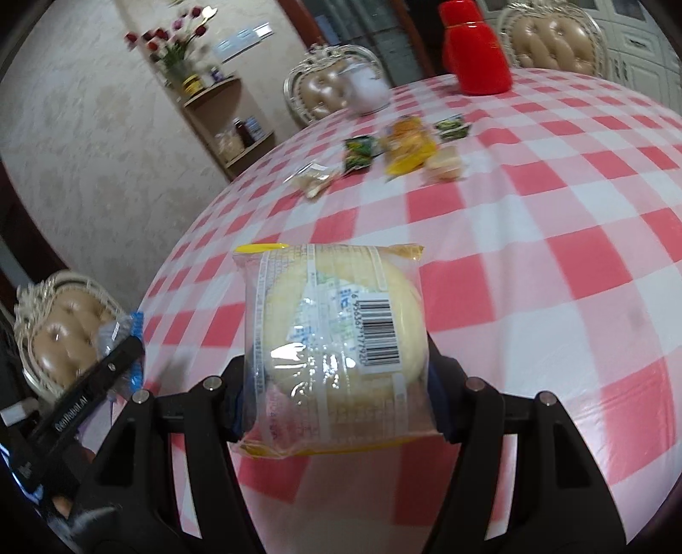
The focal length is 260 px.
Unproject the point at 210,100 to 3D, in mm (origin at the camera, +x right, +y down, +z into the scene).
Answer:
(-631, -776, 934)

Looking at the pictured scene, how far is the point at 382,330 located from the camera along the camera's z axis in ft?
0.276

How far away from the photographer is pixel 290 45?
97.0cm

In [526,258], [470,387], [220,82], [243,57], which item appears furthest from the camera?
[243,57]

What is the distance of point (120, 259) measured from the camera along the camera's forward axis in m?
0.881

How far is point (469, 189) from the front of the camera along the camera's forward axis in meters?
0.213

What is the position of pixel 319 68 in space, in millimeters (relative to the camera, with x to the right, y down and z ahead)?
(-125, -982, 1034)

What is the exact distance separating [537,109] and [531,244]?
0.316m

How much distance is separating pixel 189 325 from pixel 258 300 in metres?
0.246

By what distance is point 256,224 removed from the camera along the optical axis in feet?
1.232

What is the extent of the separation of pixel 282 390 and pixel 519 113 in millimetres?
439

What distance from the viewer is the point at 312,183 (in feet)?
1.120

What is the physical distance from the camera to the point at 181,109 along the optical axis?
0.744 metres

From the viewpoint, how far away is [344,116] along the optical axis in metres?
0.679

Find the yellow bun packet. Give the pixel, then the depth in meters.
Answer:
[337,345], 0.081 meters

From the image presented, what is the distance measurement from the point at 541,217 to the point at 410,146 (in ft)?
0.525

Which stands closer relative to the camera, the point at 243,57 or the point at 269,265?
the point at 269,265

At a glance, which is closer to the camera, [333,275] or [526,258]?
[333,275]
